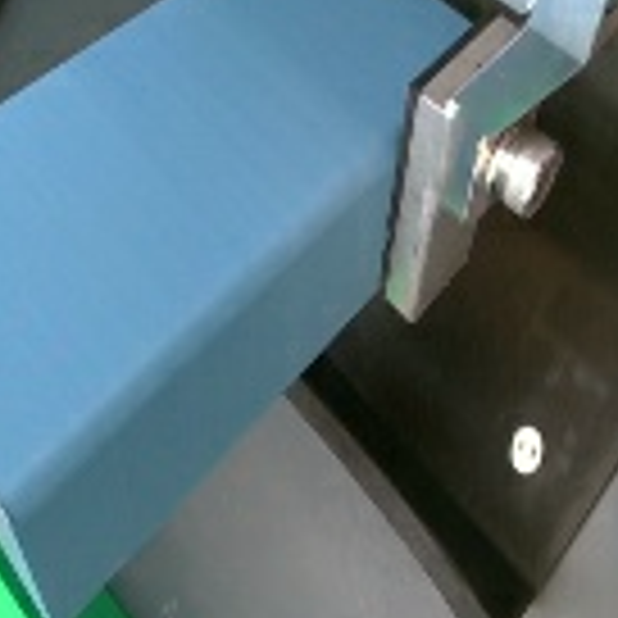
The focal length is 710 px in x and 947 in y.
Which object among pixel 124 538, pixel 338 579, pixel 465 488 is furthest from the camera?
pixel 338 579

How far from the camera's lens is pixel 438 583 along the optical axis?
18.3cm

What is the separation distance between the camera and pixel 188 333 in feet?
0.34

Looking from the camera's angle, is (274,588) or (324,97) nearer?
(324,97)

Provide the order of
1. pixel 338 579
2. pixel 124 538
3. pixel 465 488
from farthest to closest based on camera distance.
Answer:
pixel 338 579 > pixel 465 488 > pixel 124 538

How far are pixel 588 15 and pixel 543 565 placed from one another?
0.513 feet

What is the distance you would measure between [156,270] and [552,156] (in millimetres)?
66

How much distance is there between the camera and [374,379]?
0.26 metres

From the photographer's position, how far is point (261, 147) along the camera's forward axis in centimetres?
12.3

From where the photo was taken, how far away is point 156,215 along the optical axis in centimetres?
11.3

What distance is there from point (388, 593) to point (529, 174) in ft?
0.53

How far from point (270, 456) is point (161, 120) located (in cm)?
16.7

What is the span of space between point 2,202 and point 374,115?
65mm

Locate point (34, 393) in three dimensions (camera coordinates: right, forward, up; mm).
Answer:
(-37, 95, -9)

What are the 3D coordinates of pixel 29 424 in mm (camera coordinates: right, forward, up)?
(-37, 93, -12)

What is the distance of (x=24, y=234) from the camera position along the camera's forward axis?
0.11 meters

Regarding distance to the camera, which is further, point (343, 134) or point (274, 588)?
point (274, 588)

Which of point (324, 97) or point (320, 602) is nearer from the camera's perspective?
point (324, 97)

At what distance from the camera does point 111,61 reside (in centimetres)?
13.1

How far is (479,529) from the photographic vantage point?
230 mm

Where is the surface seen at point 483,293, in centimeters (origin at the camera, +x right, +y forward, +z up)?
(5.9, 24.3, 0.4)

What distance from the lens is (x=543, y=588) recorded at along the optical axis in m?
0.23

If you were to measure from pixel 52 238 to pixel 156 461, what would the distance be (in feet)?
0.10
